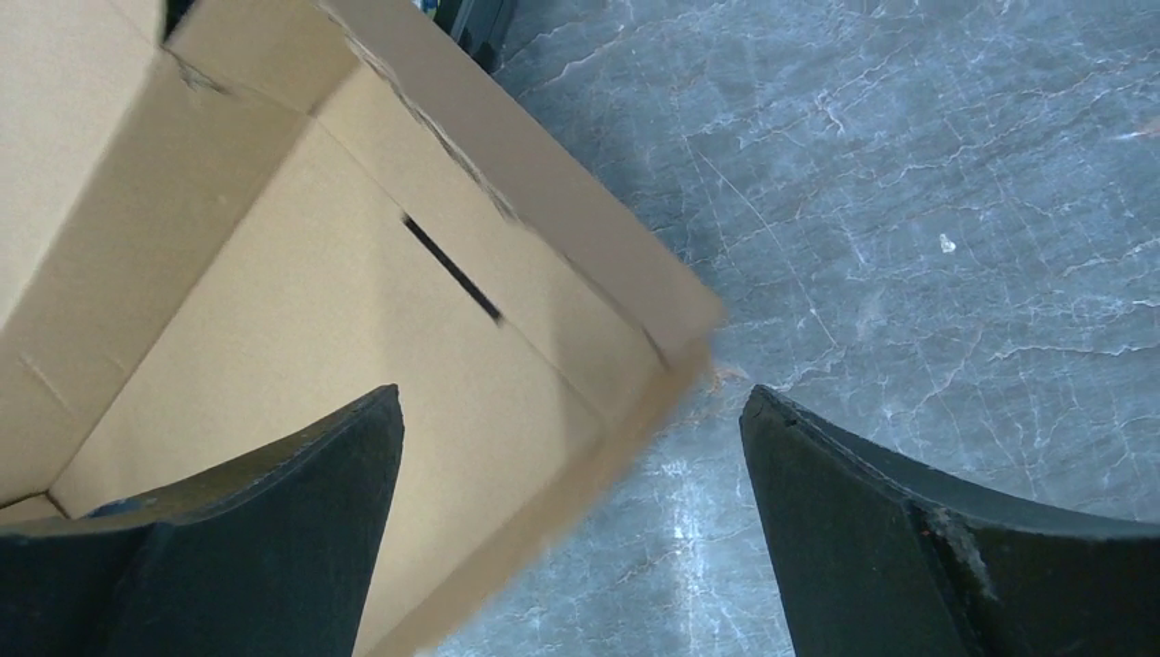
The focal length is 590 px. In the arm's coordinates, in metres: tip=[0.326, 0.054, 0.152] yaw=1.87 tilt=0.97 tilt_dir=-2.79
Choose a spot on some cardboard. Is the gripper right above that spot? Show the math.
Cardboard: at (308, 229)
Going straight down, the gripper lands at: (596, 388)
Offset right in the image ≈ -0.129 m
Offset up in the image ≈ 0.072 m
Image right, in the arm's axes = (cos(yaw), sin(yaw)) = (cos(1.87), sin(1.87)) = (-0.295, 0.956)
Image up, in the arm's axes = (-sin(yaw), cos(yaw)) = (-0.956, -0.295)
Move = offset right * image right + offset up * image up = -0.129 * (-0.295, 0.956) + 0.072 * (-0.956, -0.295) = (-0.031, -0.145) m
Goal = tip + move = (0.326, 0.054) + (-0.031, -0.145) = (0.295, -0.091) m
Length of the move = sqrt((-0.031)^2 + (-0.145)^2) = 0.148 m
Lined up (within 0.02 m)? 0.148 >= 0.02, so no
